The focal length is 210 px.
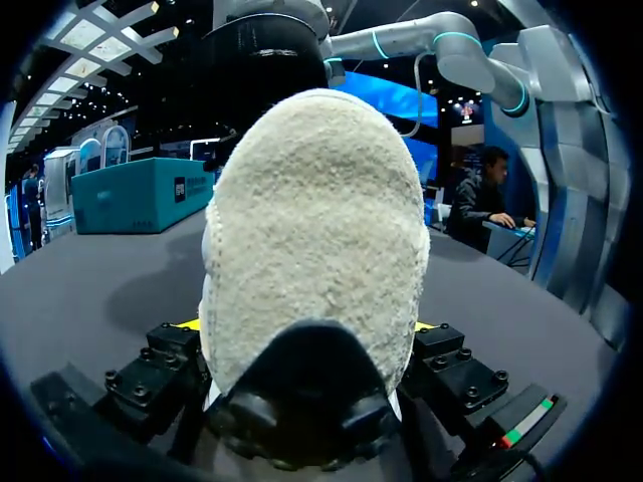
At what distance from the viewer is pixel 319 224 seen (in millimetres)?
53

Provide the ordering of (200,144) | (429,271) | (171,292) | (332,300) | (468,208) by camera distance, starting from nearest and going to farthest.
(332,300) → (171,292) → (429,271) → (468,208) → (200,144)

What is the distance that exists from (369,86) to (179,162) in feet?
8.661

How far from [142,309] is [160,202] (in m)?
0.264

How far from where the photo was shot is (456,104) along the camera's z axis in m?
3.068

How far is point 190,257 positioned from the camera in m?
0.239

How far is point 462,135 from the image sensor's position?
3.115m

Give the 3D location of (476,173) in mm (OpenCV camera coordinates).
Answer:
(1148, -478, 1131)

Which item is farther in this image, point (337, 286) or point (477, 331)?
point (477, 331)

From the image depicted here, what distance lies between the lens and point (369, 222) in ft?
0.177

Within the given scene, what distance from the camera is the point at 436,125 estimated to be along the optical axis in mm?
2921

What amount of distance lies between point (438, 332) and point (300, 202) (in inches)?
2.84

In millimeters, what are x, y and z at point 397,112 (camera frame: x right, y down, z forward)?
(1092, -1691, 2300)

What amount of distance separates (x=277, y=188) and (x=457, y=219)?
1.524m

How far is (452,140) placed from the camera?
3343mm

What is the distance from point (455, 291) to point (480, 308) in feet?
0.129

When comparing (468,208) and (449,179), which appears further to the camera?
(449,179)

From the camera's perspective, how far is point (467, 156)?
10.139ft

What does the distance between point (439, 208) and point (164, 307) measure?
1.828 metres

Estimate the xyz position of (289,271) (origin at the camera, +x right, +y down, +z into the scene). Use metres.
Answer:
(-0.006, 0.008, 0.051)

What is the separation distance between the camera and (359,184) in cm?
5.5

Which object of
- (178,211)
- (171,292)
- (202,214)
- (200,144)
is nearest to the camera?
(171,292)

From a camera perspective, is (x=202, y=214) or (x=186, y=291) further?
(x=202, y=214)
